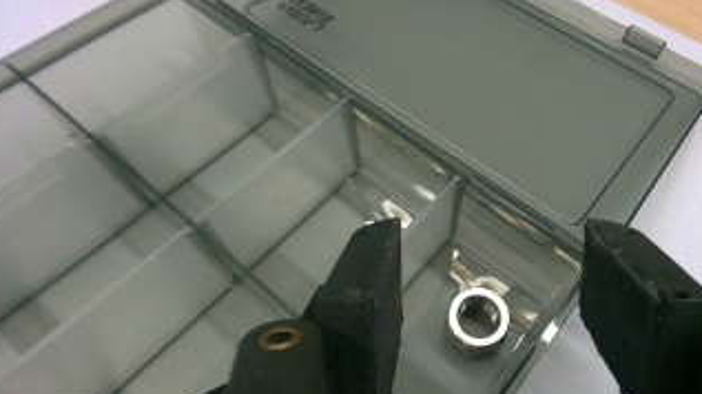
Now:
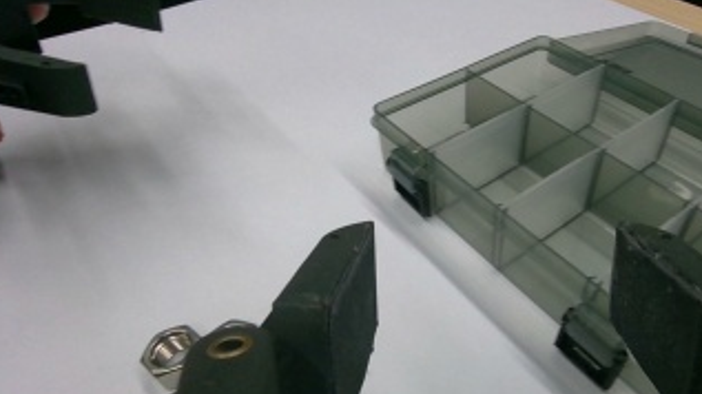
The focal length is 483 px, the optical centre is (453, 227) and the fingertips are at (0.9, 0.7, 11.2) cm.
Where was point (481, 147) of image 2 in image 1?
[33, 218]
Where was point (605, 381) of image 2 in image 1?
out of view
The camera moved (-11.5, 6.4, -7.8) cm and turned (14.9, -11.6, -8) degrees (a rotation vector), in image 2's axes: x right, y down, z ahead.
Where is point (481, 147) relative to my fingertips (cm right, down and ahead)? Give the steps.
In image 1: (33, 218)
Lens distortion: small
Corrected for the turn = (33, 218) rotated by (-14.9, 11.6, 8) degrees = (173, 293)
Disparity in x = 173 - 481 = -308 px
Pixels from centre = 173 - 453 = -280 px
Depth = (focal length * move right - pixels from centre * move ahead) / disparity = (483 * (-11.5) - (-280) * (-7.8)) / (-308) = (-5554.5 - 2184) / (-308) = -7738.5 / (-308) = 25.1 cm
Right of the camera = (x - centre x) * depth / focal length = (481 - 453) * 25.1 / 483 = 1.5 cm
Down from the camera = (y - centre y) * depth / focal length = (147 - 227) * 25.1 / 483 = -4.2 cm
Offset = (right, down, depth) - fingertips = (1.5, -4.2, 25.1) - (0.9, 0.7, 11.2) = (0.6, -4.9, 13.9) cm
Between the fingers? no
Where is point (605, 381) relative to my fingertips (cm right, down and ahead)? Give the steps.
In image 1: out of view, so can't triangulate
Depth by eye ≈ 17.9 cm
Right of the camera = (x - centre x) * depth / focal length = (605 - 453) * 17.9 / 483 = 5.6 cm
Down from the camera = (y - centre y) * depth / focal length = (381 - 227) * 17.9 / 483 = 5.7 cm
Offset = (right, down, depth) - fingertips = (5.6, 5.7, 17.9) - (0.9, 0.7, 11.2) = (4.7, 5.0, 6.7) cm
Between the fingers? no
